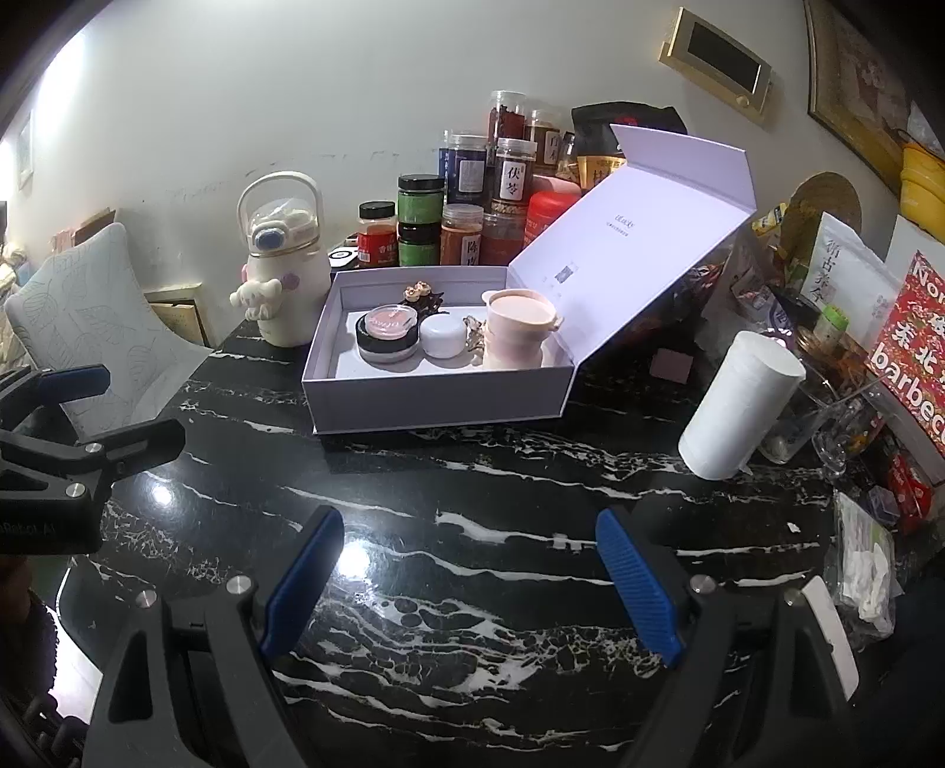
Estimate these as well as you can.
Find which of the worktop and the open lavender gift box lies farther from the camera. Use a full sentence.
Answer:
Out of the worktop and the open lavender gift box, the one further from the camera is the open lavender gift box.
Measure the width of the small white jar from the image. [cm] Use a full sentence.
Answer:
The physical width of the small white jar comes out to 5.1 centimeters.
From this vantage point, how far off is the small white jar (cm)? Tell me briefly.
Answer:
The small white jar sits 35.9 centimeters from the camera.
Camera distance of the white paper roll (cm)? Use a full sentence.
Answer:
The white paper roll lies at roughly 23.5 centimeters from the camera.
